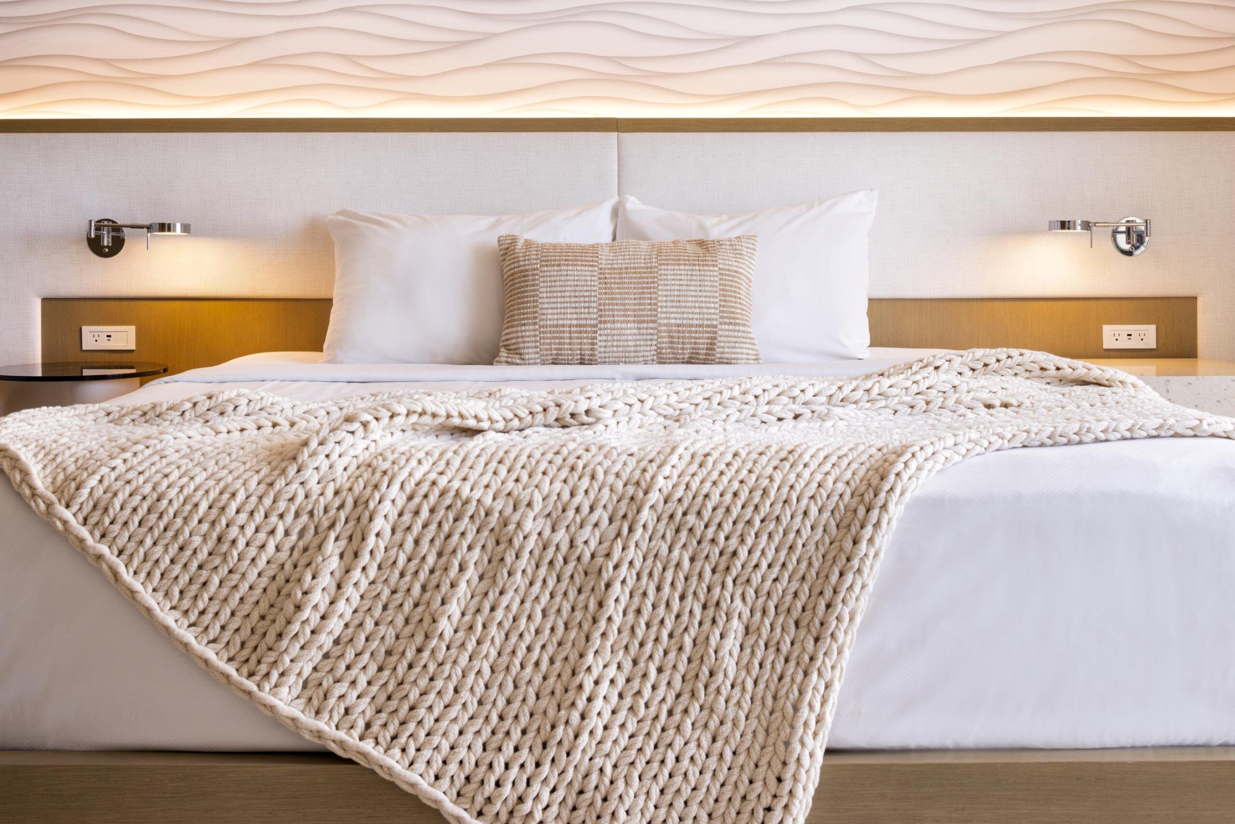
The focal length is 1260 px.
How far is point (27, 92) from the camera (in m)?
2.804
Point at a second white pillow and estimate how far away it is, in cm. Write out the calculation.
Position in the image: (432, 280)
Edges: (331, 316), (615, 210)
Size in pixels = sqrt((615 - 331)**2 + (316 - 210)**2) = 303 px
Actual size ~ 59.5 cm
Depth = focal length * actual size / size in pixels = 1260 * 59.5 / 303 = 247.4 cm
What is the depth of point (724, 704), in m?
1.356
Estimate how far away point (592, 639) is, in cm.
136.9
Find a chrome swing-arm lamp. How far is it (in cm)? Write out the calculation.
Position in the image: (1119, 232)
Edges: (1049, 223), (1149, 239)
Size in pixels = sqrt((1149 - 1049)**2 + (239 - 223)**2) = 101 px
Actual size ~ 22.3 cm
Depth = focal length * actual size / size in pixels = 1260 * 22.3 / 101 = 278.2 cm
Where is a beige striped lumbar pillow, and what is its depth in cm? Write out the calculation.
Position in the image: (629, 302)
Edges: (508, 302), (750, 299)
Size in pixels = sqrt((750 - 508)**2 + (302 - 299)**2) = 242 px
Actual size ~ 44.6 cm
Depth = focal length * actual size / size in pixels = 1260 * 44.6 / 242 = 232.2 cm
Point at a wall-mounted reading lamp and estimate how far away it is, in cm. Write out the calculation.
Position in the image: (115, 235)
Edges: (85, 239), (190, 226)
Size in pixels = sqrt((190 - 85)**2 + (239 - 226)**2) = 106 px
Actual size ~ 23.2 cm
Depth = focal length * actual size / size in pixels = 1260 * 23.2 / 106 = 275.8 cm
